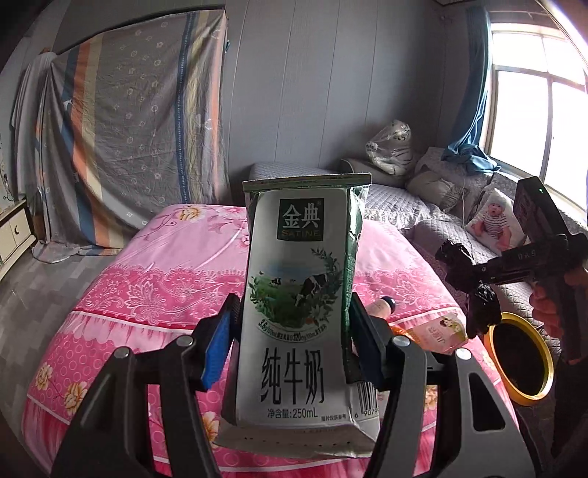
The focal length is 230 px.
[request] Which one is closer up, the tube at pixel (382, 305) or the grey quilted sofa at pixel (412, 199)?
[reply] tube
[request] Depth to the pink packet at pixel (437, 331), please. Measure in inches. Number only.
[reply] 10.4
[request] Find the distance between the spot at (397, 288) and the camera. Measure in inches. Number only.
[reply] 15.4
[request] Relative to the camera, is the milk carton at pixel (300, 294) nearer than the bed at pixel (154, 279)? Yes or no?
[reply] yes
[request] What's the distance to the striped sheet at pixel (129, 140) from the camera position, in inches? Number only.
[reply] 41.0
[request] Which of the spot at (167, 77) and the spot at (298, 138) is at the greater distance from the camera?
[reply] spot at (298, 138)
